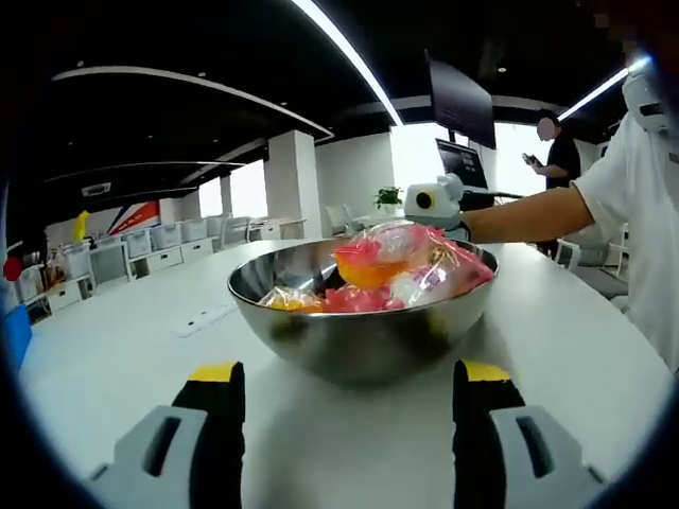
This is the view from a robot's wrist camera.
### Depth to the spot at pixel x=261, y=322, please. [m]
0.095 metres

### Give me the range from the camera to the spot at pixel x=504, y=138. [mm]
3221 millimetres

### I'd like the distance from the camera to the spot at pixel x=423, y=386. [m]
0.139 metres

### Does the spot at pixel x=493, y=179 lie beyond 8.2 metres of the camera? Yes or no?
No

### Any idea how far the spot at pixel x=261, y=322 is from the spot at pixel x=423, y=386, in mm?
124 millimetres

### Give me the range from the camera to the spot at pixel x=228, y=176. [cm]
514.2 centimetres

